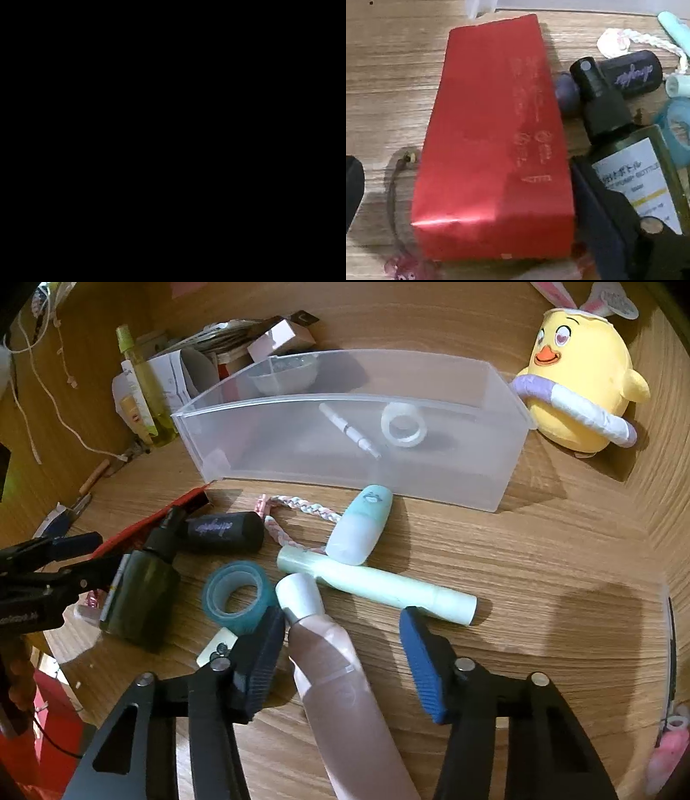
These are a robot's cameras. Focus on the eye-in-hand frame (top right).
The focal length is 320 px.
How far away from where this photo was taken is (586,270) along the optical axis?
138 mm

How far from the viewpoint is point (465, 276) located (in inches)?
4.97

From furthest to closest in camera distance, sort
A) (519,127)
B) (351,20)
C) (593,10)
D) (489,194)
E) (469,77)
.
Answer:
(593,10)
(351,20)
(469,77)
(519,127)
(489,194)

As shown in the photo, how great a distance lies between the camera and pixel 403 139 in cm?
14.5

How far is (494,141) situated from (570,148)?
60 millimetres

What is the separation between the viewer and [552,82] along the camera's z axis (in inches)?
5.45

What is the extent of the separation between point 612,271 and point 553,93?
0.258 feet

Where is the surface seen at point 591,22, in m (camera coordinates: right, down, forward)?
(0.055, -0.081, 0.214)

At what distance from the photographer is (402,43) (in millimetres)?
168

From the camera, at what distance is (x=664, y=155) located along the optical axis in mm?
120

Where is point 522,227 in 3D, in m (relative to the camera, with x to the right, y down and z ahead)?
(0.002, 0.028, 0.100)

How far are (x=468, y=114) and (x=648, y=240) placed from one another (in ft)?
0.274

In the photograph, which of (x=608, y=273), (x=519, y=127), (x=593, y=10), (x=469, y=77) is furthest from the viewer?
(x=593, y=10)

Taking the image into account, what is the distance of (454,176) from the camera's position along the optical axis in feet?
0.352

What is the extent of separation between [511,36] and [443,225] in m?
0.109

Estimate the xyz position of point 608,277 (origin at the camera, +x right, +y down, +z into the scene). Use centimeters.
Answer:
(2.6, 3.9, 8.1)

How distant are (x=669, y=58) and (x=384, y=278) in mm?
230

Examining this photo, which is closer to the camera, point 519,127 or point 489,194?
point 489,194

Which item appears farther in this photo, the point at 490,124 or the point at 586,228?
the point at 490,124

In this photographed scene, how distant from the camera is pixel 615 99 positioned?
138 mm

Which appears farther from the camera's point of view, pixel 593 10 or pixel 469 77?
pixel 593 10

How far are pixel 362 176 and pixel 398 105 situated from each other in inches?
2.36

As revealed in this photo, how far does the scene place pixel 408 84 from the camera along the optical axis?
0.159 meters
